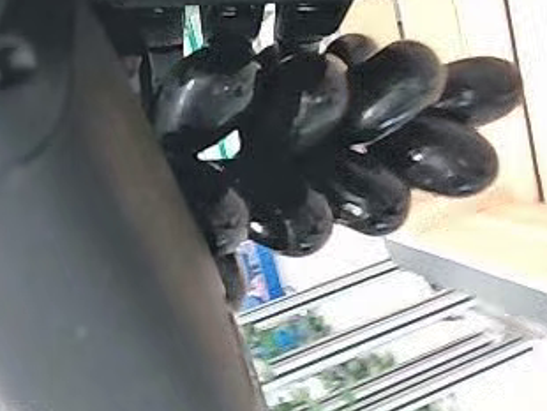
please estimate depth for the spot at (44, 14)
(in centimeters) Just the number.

5.5

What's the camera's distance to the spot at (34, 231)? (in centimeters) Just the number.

6.2

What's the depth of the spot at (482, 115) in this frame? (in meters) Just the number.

0.136

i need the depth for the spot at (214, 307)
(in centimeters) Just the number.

9.0

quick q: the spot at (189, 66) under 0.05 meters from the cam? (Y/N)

N

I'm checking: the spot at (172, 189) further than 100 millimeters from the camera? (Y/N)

N

